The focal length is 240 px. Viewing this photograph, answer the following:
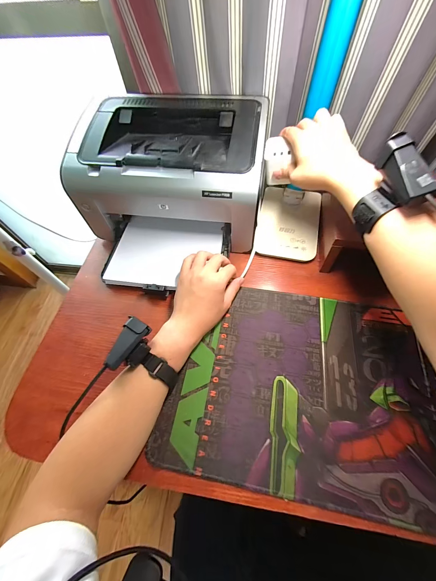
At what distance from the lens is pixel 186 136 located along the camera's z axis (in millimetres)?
447

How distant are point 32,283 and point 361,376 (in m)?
1.586

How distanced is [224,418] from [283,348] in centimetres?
14.4

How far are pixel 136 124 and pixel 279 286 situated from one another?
0.408 meters

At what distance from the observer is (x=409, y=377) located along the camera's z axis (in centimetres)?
37.4

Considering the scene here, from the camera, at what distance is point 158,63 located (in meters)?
0.431

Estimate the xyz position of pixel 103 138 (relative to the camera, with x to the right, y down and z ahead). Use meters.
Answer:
(-0.205, -0.271, 0.431)

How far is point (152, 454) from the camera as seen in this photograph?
13.31 inches

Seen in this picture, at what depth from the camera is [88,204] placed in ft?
1.496

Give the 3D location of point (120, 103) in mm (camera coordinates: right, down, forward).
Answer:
(-185, -354, 458)

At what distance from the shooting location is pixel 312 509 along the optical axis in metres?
0.300

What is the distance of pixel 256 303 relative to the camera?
44.5 cm

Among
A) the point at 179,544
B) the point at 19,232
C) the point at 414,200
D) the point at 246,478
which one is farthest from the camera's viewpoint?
the point at 19,232

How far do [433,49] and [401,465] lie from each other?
23.44 inches

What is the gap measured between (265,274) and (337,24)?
0.376 meters

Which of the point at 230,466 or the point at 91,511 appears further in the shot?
the point at 230,466

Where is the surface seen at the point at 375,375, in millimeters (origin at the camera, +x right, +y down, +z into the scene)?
(245, 133, 376)

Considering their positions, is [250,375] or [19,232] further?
[19,232]

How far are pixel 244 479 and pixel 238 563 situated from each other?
6.85 inches

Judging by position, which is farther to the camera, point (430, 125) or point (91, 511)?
point (430, 125)

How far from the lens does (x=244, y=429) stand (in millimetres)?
337

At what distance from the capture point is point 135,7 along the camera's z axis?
0.367 meters

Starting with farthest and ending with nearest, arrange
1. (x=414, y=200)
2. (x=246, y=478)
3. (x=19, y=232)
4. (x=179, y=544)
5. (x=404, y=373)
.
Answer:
(x=19, y=232) > (x=179, y=544) > (x=404, y=373) > (x=246, y=478) > (x=414, y=200)
